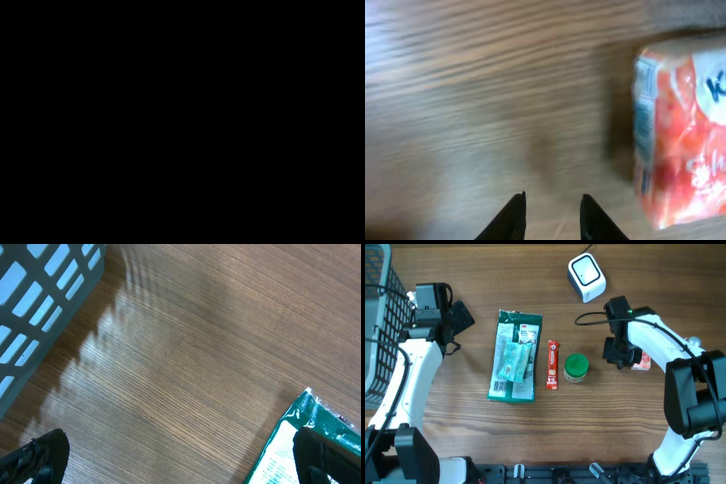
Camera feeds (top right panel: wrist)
Give the up/down error between the gripper's forward axis and the tissue pack near [707, 130], measured in the wrist camera view. (in inches) Leave out the unit. Use signs: + is down. Answer: -1.5
how far left-right is the tissue pack near [707, 130] relative to the hand
(in inches) Leave out the unit. Count right as positive. Answer: 2.0
